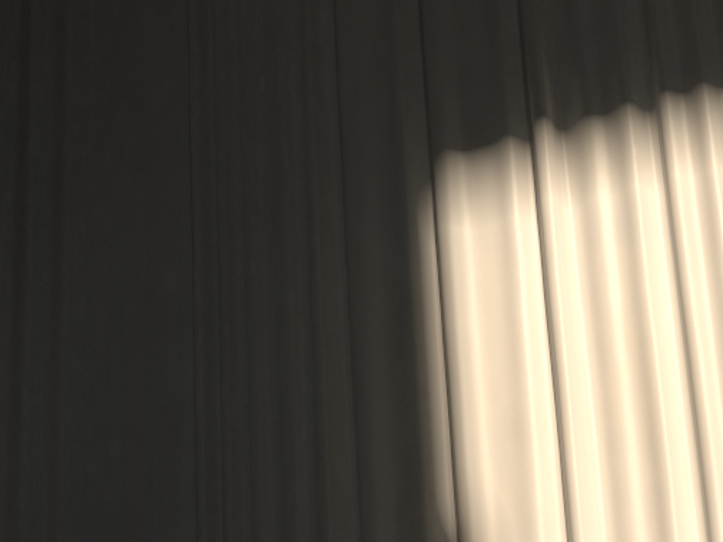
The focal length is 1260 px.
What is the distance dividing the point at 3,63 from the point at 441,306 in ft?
12.8

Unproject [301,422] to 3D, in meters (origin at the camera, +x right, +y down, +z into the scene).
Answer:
(-0.33, 0.84, 6.95)

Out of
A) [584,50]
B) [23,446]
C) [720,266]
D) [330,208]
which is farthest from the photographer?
[23,446]

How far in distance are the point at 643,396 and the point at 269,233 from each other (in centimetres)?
248

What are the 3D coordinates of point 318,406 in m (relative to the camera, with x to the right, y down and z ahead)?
(-0.24, 0.74, 6.88)

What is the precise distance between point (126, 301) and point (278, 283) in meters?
1.06

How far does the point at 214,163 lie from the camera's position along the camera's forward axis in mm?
7877

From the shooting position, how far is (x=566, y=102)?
6928 mm

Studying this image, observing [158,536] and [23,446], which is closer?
[158,536]

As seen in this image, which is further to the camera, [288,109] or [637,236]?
[288,109]

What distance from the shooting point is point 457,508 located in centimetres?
643

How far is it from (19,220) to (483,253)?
3.29m

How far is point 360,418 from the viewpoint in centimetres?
675

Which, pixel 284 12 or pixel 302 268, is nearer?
pixel 302 268

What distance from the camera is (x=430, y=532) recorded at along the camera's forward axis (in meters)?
6.36

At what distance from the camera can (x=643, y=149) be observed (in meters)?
6.63

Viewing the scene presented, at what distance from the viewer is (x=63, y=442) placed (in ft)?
25.2

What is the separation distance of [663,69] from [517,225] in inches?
41.3

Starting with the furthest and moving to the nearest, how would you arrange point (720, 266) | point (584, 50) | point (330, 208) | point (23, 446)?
point (23, 446) > point (330, 208) > point (584, 50) > point (720, 266)

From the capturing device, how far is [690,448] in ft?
19.7

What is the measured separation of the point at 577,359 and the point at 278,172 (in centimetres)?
221

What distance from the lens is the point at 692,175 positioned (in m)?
6.45

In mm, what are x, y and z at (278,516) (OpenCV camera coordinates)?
(-459, 1349, 6841)
